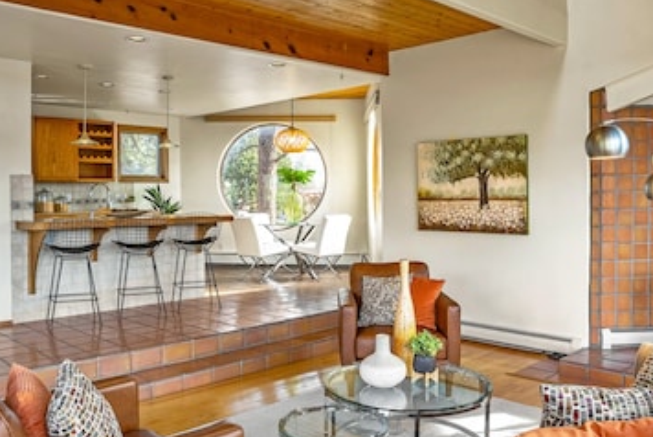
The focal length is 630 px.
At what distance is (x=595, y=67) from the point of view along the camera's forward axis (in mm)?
5143

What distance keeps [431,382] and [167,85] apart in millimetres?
4985

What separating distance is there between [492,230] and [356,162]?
4.45 m

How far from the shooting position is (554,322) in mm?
5413

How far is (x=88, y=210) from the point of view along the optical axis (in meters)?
8.71

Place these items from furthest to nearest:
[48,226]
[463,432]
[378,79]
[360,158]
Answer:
[360,158]
[378,79]
[48,226]
[463,432]

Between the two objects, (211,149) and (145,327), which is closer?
(145,327)

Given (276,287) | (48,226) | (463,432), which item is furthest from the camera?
(276,287)

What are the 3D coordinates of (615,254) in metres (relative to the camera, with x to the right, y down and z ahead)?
(2.36, 0.29, 5.25)

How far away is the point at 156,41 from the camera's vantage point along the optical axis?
193 inches

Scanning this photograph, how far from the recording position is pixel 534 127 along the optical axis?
5.48 m

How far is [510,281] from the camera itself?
568 cm

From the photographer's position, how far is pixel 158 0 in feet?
15.0

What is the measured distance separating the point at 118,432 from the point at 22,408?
319 millimetres

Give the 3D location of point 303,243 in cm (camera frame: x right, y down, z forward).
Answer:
(-35, 36, 925)

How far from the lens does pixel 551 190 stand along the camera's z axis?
5406mm

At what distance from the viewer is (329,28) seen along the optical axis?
5.55 metres

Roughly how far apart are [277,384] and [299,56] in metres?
2.85

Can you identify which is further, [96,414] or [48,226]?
[48,226]

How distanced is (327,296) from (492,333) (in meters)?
2.07

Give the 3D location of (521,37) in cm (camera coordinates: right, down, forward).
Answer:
(169, -158, 553)

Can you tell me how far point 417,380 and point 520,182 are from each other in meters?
2.82
